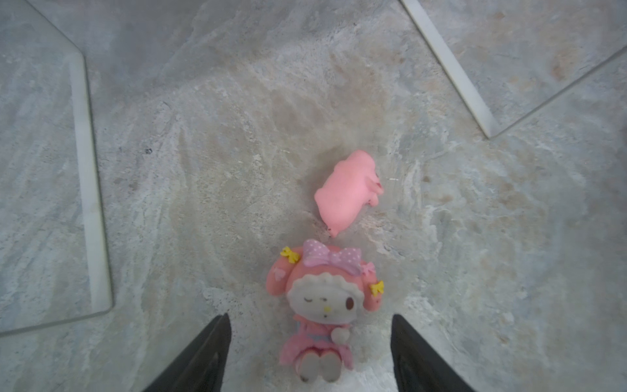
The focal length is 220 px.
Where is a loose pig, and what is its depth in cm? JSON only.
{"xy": [350, 190], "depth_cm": 12.3}
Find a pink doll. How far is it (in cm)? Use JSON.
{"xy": [322, 302], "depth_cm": 10.1}
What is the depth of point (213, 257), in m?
0.144
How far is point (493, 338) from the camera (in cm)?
12.7
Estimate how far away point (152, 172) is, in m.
0.160
